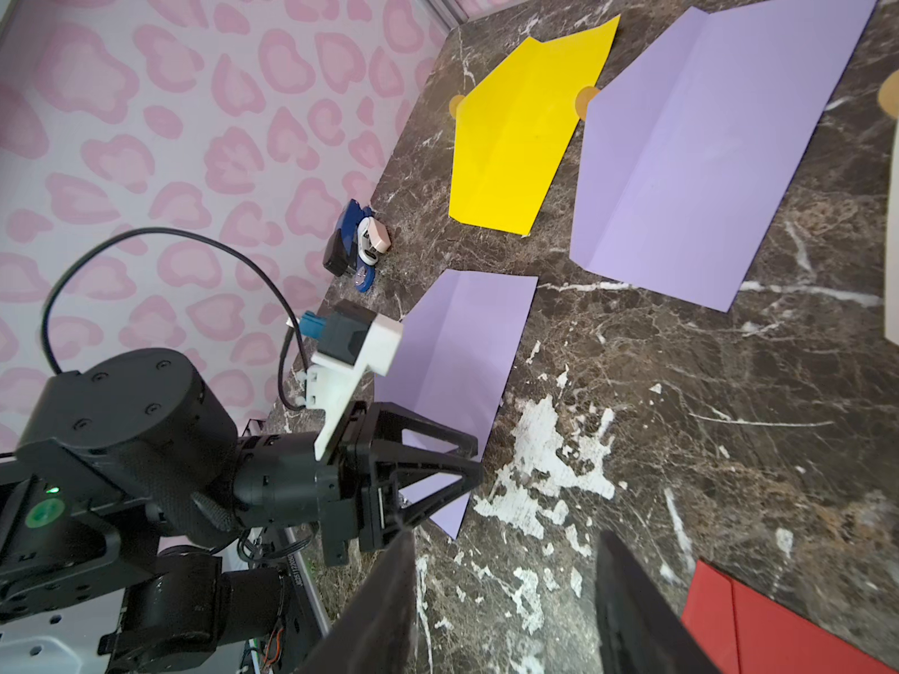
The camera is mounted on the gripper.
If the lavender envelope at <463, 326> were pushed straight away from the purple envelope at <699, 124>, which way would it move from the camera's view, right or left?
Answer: left
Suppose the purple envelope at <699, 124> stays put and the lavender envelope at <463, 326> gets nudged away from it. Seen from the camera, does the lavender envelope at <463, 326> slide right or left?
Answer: left
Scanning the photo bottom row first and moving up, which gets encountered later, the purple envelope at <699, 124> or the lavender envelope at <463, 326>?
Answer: the purple envelope
